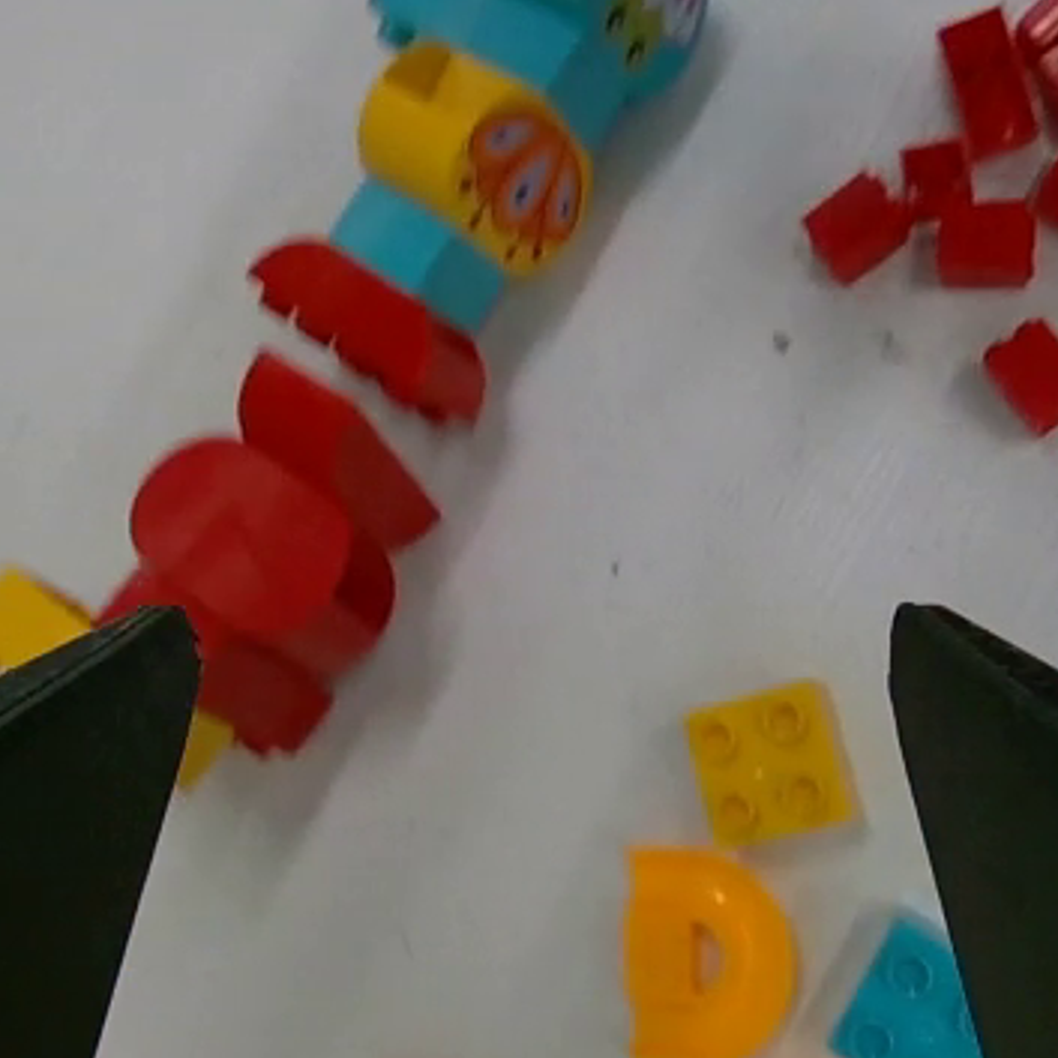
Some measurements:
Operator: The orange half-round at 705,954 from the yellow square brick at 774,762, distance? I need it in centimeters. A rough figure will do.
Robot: Best guess: 5cm.
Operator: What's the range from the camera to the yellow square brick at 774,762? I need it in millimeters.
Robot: About 256mm from the camera.
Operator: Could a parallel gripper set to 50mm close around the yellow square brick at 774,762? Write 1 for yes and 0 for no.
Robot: 1
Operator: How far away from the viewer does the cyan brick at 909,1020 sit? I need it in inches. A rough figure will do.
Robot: 9in or so.
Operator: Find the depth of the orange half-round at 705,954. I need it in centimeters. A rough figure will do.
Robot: It's roughly 27cm from the lens.
